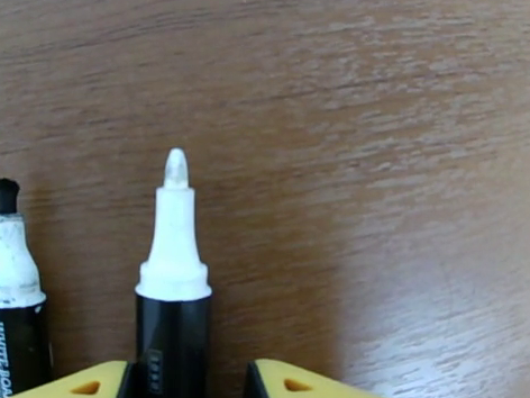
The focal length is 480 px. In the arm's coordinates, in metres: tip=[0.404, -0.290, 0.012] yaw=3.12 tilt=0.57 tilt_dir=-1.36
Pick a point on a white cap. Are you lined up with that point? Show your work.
White cap: pixel (173, 272)
Spot straight below the gripper: (209, 374)
Gap right in the picture ≈ -0.006 m
Gap up in the picture ≈ 0.024 m
Picture right, in the arm's axes = (cos(yaw), sin(yaw)) = (cos(3.12), sin(3.12)) = (-1.000, 0.022)
Picture up, in the arm's axes = (-sin(yaw), cos(yaw)) = (-0.022, -1.000)
Move = gap right × picture right + gap up × picture up = -0.006 × (-1.000, 0.022) + 0.024 × (-0.022, -1.000) = (0.005, -0.024) m
Goal = tip + move = (0.404, -0.290) + (0.005, -0.024) = (0.409, -0.314) m
Distance to move = √(0.005² + (-0.024)²) = 0.025 m
Lined up (within 0.02 m)? 0.025 ≥ 0.02, so no
